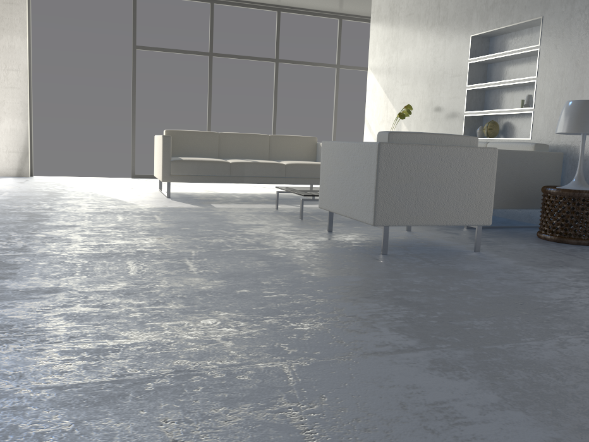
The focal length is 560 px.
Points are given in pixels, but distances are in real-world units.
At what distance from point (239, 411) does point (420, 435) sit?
0.37 metres

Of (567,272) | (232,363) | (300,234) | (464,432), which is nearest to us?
(464,432)

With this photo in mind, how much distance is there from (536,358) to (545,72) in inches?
140

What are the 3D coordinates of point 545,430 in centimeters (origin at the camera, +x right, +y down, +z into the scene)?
(52, 43, 117)

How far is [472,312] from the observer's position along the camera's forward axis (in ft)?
6.55

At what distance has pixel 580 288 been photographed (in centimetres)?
244

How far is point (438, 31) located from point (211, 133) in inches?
103

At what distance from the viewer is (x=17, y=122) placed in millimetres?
6941

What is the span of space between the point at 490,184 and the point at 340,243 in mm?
908

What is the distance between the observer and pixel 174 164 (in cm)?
530

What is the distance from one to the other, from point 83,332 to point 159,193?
13.8 feet

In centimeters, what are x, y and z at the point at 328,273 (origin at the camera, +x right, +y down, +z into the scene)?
(15, 23, 250)

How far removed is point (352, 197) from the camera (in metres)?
3.18

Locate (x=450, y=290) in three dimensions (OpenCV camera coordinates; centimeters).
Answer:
(64, 28, 230)

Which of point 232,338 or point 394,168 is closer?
point 232,338

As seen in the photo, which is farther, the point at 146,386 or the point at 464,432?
the point at 146,386

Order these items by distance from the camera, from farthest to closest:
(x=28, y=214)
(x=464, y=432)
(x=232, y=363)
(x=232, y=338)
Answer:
(x=28, y=214)
(x=232, y=338)
(x=232, y=363)
(x=464, y=432)

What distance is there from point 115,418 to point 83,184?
571 centimetres

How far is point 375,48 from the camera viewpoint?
7.23m

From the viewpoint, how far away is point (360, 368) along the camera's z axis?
1.45m

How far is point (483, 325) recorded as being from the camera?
1856 mm

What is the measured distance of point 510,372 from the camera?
4.81 ft

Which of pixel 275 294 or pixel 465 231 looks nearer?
pixel 275 294
